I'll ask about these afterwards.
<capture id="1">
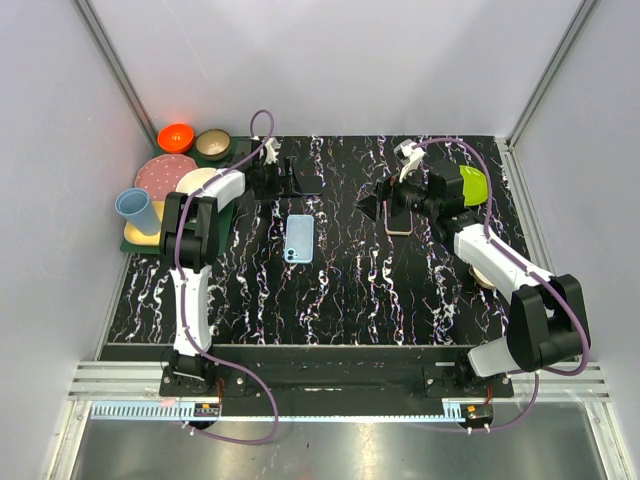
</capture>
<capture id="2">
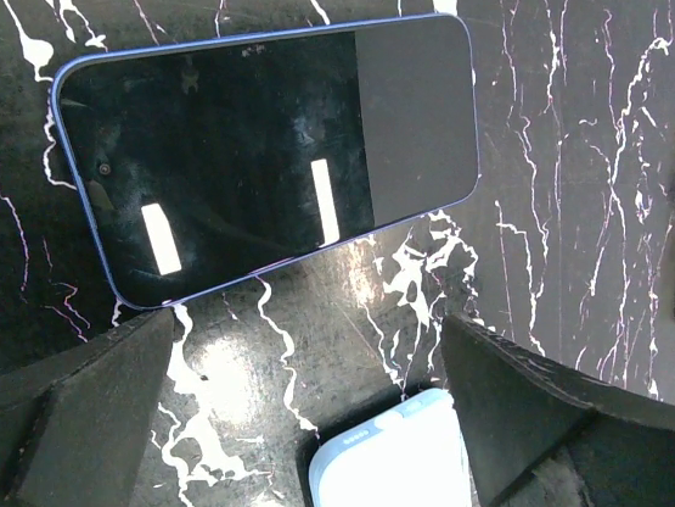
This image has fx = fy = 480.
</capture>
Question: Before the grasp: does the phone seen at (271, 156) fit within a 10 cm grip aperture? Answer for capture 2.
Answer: Yes.

